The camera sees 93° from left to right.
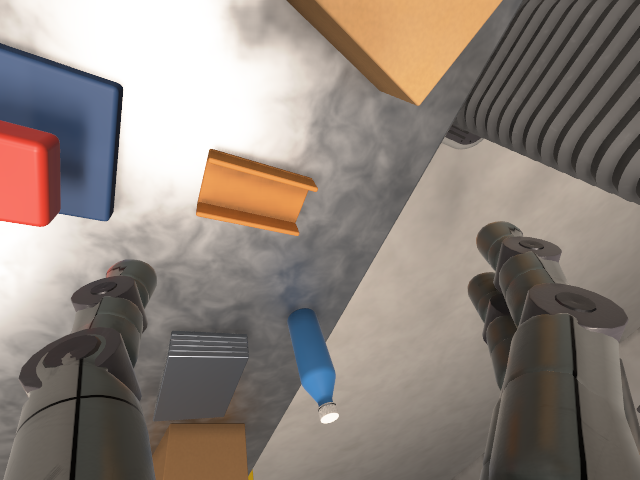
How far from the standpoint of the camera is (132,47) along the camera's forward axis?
343 millimetres

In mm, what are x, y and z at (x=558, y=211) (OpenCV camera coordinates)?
(1607, -192, 2041)

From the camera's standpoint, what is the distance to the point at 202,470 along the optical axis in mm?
720

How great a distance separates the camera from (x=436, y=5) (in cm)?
30.1

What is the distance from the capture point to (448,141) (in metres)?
1.208

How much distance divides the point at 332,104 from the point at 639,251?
11.627 feet

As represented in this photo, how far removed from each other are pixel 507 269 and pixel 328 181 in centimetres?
42.6

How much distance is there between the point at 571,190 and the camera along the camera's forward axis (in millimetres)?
1957

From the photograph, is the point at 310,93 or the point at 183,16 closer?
the point at 183,16

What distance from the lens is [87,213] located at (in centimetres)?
40.1

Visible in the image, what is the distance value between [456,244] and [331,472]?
11.019 feet

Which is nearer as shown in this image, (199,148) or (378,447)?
(199,148)

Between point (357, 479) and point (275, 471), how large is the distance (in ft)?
4.971

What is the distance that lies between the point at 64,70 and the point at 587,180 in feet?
3.169

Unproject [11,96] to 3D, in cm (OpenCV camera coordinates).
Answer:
(-32.2, -15.0, 31.6)

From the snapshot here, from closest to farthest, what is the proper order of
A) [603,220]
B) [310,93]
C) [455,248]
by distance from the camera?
[310,93], [455,248], [603,220]

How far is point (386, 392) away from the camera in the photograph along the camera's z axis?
2.867 m

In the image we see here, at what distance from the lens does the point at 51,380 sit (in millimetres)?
65

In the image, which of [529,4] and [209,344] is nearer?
[209,344]

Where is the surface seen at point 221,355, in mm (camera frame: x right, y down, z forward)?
(-191, 224, 588)

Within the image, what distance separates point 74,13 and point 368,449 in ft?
14.145

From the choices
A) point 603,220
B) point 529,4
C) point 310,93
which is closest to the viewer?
point 310,93

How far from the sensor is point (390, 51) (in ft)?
1.029
